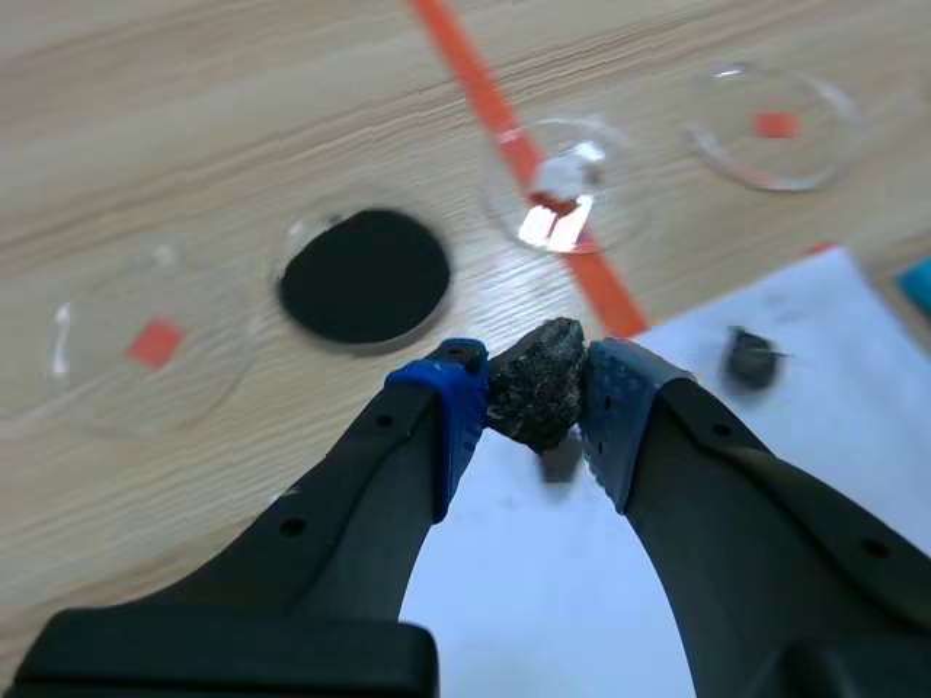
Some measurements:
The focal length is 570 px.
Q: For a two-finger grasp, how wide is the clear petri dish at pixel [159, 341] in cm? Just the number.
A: 9.4
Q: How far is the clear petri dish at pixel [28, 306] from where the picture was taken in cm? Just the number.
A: 27.0
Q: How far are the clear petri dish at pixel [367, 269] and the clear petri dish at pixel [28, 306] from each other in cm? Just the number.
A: 16.2
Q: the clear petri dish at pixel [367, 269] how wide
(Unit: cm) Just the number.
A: 8.6
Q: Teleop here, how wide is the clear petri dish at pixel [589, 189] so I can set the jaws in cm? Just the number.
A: 9.2
